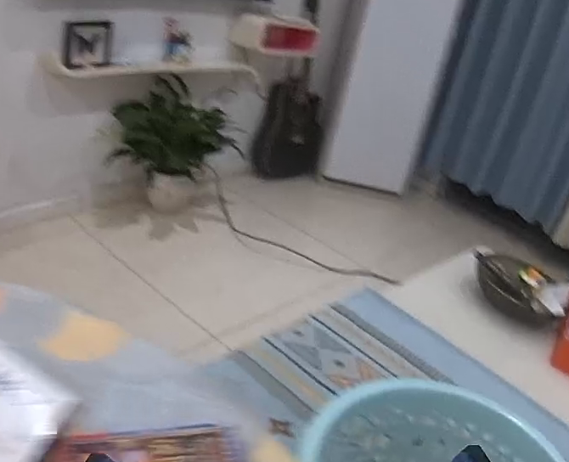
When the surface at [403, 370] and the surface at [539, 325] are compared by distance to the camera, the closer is the surface at [403, 370].
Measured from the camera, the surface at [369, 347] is 0.9 meters away.
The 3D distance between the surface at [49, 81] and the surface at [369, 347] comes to 1.5 meters.
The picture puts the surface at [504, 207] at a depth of 2.8 meters.
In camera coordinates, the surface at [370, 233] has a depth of 2.3 meters.
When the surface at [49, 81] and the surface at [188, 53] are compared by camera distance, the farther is the surface at [188, 53].
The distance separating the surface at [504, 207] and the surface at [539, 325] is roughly 1.8 meters.
